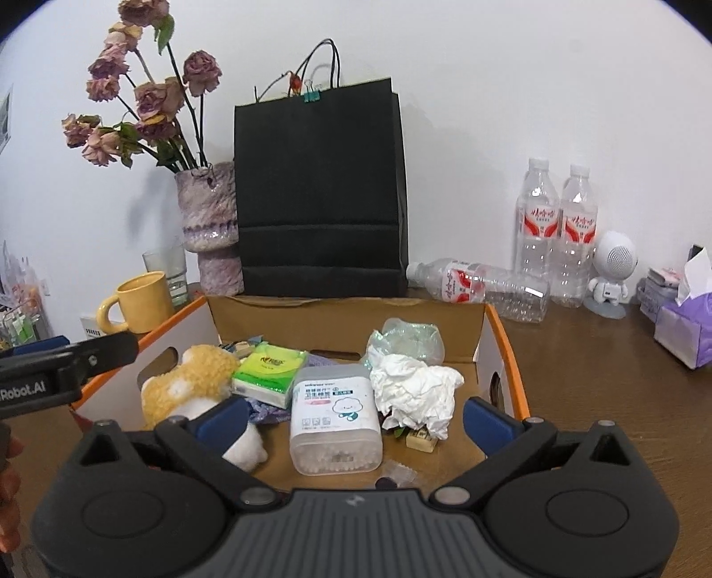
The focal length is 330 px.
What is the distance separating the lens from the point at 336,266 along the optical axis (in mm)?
475

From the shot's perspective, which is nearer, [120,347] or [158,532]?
[158,532]

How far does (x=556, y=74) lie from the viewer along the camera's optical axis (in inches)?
13.48

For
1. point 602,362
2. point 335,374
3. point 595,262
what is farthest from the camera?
point 595,262

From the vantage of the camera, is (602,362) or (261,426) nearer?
(261,426)

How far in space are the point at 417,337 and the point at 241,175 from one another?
366 millimetres

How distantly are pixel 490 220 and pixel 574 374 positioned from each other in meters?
0.29

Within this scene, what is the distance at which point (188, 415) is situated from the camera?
8.51 inches

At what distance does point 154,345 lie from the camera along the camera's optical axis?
29.5cm

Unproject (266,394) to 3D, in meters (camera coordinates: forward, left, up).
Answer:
(0.258, 0.074, -0.060)

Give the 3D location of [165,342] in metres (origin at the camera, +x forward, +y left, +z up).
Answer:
(0.311, 0.205, -0.023)

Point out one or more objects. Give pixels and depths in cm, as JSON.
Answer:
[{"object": "box", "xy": [502, 348], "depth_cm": 24.4}, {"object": "small wrapped sweet", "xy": [394, 476], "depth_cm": 21.8}]

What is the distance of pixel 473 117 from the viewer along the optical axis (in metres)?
0.42

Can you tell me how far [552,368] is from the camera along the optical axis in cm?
32.4

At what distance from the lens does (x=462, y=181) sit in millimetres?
480

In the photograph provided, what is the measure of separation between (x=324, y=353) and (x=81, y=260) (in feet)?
3.51

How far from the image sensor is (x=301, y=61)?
44.3cm

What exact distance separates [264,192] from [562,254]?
0.46 meters
